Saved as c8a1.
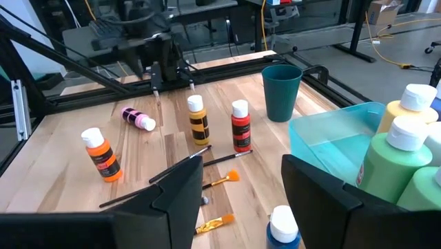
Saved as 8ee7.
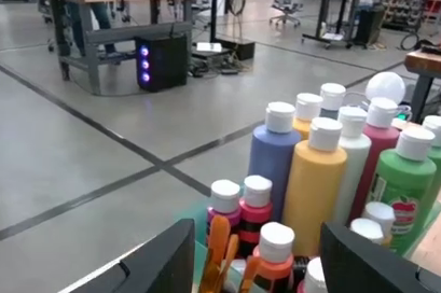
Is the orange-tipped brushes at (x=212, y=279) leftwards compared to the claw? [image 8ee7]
yes
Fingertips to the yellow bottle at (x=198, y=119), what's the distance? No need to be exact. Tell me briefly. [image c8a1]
The yellow bottle at (x=198, y=119) is located 13 inches from the end effector's fingertips.
